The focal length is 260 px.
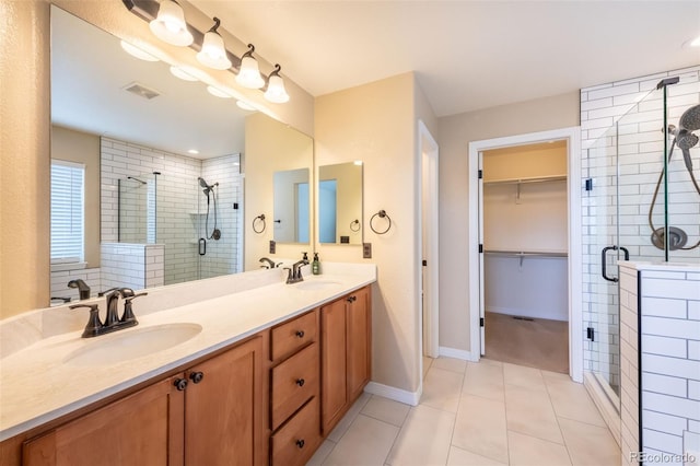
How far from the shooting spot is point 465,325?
261cm

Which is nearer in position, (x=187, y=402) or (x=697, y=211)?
(x=187, y=402)

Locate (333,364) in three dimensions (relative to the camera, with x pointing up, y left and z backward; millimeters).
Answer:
(-785, 101, -1574)

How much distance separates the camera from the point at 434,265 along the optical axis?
2654 millimetres

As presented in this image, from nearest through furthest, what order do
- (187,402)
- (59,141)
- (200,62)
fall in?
(187,402) → (59,141) → (200,62)

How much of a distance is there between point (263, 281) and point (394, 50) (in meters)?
1.78

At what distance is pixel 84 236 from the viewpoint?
109 cm

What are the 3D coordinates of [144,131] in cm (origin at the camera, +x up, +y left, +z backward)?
(50, 102, -132)

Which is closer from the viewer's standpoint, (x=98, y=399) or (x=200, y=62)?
(x=98, y=399)

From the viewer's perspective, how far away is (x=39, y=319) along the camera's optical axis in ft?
3.03

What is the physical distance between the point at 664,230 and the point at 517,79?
55.1 inches

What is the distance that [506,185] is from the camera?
3836 millimetres

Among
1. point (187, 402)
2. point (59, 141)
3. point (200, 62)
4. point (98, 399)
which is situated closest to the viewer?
point (98, 399)

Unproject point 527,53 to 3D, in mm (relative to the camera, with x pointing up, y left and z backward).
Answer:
(1197, -1183, -1758)

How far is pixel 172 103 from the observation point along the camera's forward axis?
4.60 feet

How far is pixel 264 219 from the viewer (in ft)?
6.40

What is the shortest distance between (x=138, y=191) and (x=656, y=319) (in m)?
2.51

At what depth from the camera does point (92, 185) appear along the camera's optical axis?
1.13 m

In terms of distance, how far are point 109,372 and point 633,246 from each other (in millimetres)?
2767

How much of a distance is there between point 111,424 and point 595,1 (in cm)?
263

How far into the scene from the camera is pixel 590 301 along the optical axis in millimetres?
2191

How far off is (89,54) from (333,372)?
1900 mm

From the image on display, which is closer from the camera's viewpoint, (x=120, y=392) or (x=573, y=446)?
(x=120, y=392)
